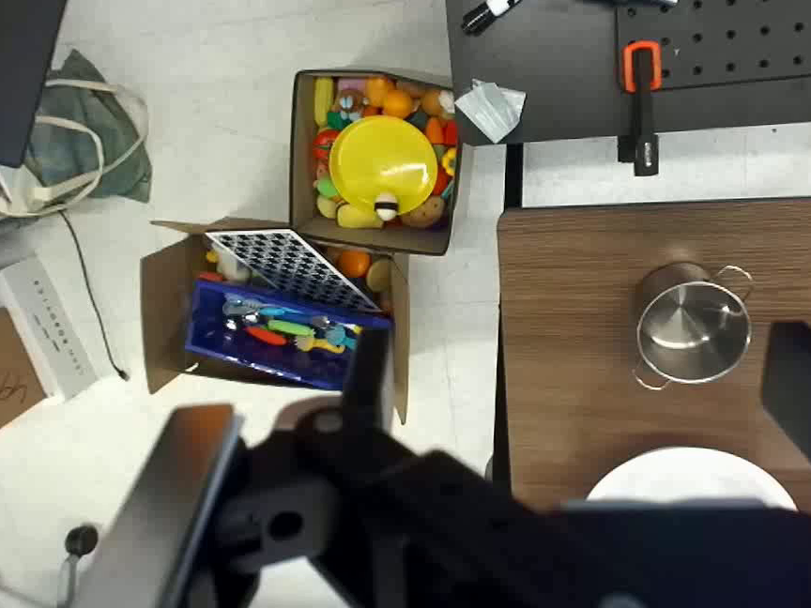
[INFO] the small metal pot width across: 0.104 m
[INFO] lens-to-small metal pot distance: 0.670 m
